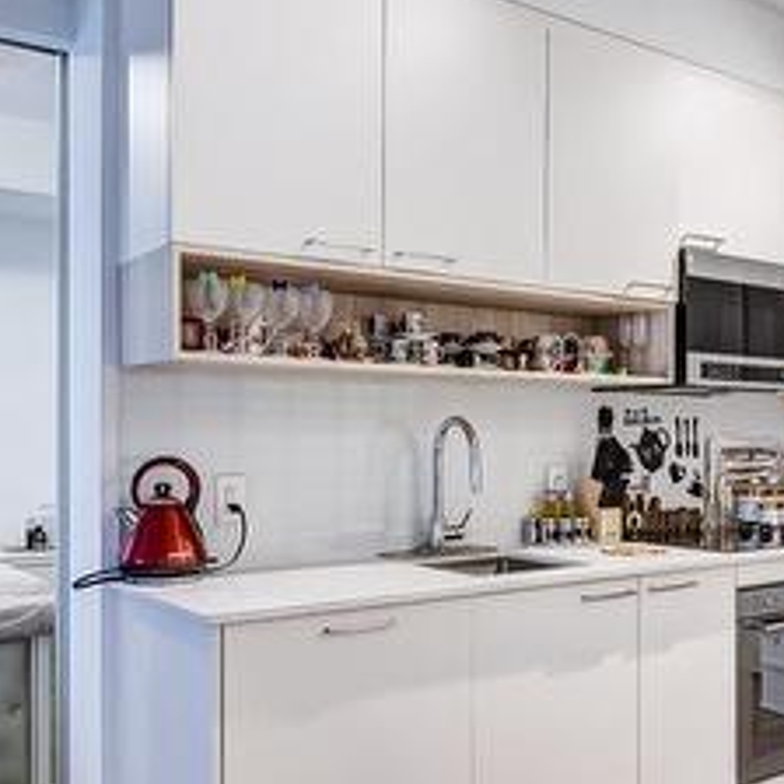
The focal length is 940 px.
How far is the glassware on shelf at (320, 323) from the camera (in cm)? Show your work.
Edge pixels: (320, 285), (313, 352)
True span ≈ 17.8 cm
Span in pixels = √((320 − 313)² + (352 − 285)²) = 67 px
Depth = focal length × true span ÷ span in pixels = 940 × 17.8 ÷ 67 = 249.7 cm
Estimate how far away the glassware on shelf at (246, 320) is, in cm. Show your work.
Edge pixels: (247, 277), (247, 354)
True span ≈ 19.0 cm
Span in pixels = 354 − 277 = 77 px
Depth = focal length × true span ÷ span in pixels = 940 × 19.0 ÷ 77 = 231.9 cm
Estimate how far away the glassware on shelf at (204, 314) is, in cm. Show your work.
Edge pixels: (205, 269), (204, 350)
True span ≈ 19.3 cm
Span in pixels = √((205 − 204)² + (350 − 269)²) = 81 px
Depth = focal length × true span ÷ span in pixels = 940 × 19.3 ÷ 81 = 224.0 cm
